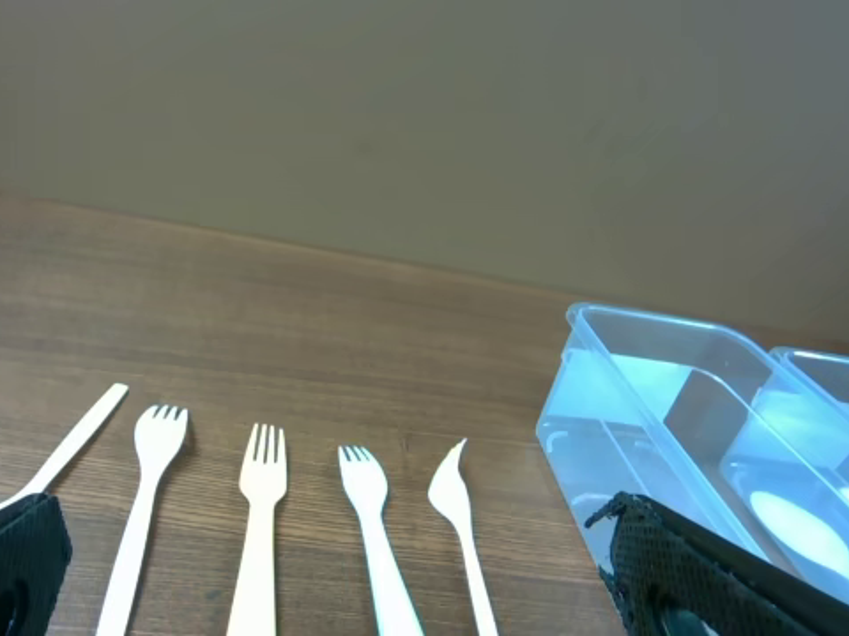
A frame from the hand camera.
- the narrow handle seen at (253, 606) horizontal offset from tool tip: Left: 39 mm.
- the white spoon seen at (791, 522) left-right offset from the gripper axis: Right: 278 mm.
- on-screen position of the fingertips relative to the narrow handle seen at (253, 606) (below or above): Above.
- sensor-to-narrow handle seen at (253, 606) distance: 258 mm.
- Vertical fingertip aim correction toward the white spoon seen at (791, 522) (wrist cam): Down.
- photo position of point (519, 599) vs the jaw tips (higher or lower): Lower.
